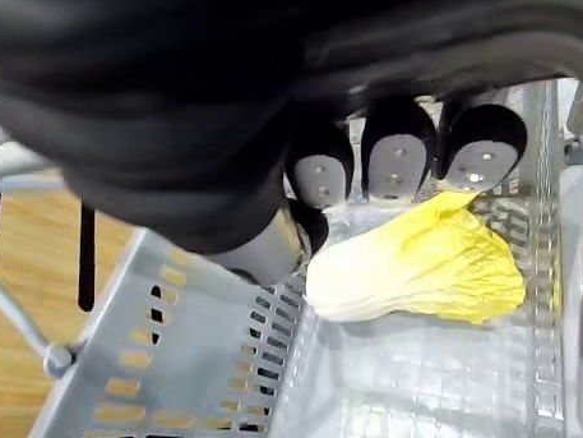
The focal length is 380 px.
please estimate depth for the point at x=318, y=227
Approximately 11.4 cm.
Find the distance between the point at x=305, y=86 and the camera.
Approximately 6.9 cm.
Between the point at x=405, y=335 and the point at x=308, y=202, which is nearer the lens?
The point at x=308, y=202.
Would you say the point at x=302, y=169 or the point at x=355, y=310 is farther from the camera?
The point at x=355, y=310.
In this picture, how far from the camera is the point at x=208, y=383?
Approximately 26.3 cm.
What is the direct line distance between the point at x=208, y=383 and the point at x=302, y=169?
Approximately 21.7 cm.
